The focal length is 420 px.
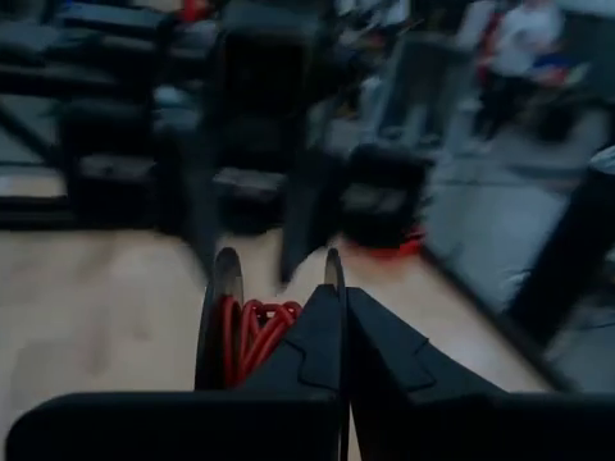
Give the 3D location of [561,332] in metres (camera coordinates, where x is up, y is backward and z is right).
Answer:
(-0.266, -1.087, 0.664)

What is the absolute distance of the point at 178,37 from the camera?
98.5cm

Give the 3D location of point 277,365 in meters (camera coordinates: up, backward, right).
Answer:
(-0.021, -0.064, -0.005)

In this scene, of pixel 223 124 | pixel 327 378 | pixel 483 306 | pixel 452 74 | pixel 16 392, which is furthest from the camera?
pixel 452 74

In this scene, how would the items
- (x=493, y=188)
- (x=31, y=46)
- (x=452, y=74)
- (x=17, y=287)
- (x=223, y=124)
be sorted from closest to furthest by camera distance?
(x=223, y=124)
(x=17, y=287)
(x=31, y=46)
(x=452, y=74)
(x=493, y=188)

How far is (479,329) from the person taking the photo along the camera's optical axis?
1.987ft

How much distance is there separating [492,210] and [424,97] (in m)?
1.168

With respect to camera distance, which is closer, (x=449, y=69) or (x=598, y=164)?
(x=598, y=164)

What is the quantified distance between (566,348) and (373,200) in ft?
6.807

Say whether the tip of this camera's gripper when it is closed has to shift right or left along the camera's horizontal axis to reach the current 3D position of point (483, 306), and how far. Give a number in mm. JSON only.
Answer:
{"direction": "right", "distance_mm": 261}

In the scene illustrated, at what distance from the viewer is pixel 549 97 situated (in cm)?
451.4

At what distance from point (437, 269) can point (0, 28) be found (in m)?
1.192

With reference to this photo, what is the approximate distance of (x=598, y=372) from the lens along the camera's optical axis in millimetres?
1776

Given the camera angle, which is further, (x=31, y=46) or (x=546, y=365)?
(x=31, y=46)

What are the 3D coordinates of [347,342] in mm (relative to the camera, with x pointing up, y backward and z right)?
(-23, -84, 8)

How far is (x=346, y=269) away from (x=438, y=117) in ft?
7.051

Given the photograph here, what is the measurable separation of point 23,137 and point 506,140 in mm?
4958

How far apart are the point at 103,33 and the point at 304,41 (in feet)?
3.051

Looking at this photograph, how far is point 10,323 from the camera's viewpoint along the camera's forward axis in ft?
1.479

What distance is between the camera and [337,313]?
86 mm

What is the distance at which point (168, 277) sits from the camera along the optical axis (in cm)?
57.1

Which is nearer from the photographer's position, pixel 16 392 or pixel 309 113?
pixel 309 113

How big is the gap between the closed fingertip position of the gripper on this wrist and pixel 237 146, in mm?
134

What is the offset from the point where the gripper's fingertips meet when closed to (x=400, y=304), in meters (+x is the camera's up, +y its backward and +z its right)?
(-0.091, -0.515, 0.130)

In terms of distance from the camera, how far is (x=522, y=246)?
2.771 metres

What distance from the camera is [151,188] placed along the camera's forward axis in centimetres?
21.4

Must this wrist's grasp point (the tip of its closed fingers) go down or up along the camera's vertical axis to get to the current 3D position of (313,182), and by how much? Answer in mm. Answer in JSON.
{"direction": "up", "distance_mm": 42}
